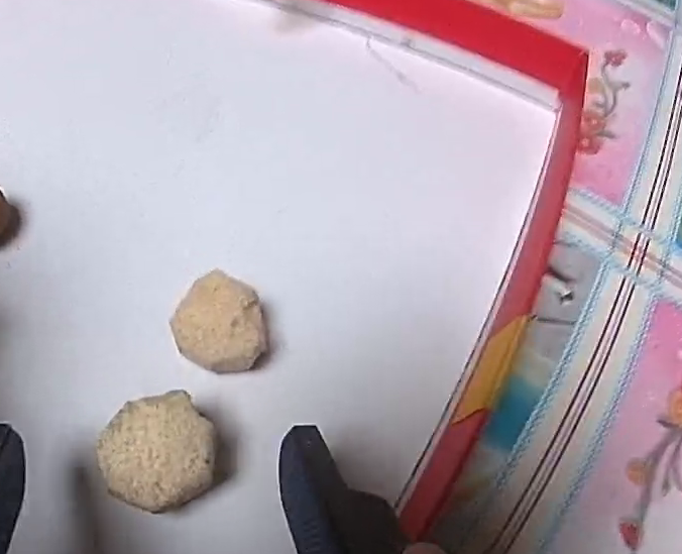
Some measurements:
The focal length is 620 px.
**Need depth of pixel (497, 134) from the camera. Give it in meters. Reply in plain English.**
The estimated depth of pixel (497, 134) from the camera is 0.204 m.

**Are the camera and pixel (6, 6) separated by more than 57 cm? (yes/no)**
No.

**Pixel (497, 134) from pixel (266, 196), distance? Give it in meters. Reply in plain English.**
Measured in 3D, the distance from pixel (497, 134) to pixel (266, 196) is 0.083 m.

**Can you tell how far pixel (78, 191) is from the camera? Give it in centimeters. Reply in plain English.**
From the viewpoint of this photo, pixel (78, 191) is 17.9 cm away.

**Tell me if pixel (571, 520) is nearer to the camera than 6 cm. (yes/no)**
No.

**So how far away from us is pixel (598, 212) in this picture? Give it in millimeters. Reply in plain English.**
Seen from the camera, pixel (598, 212) lies at a depth of 193 mm.

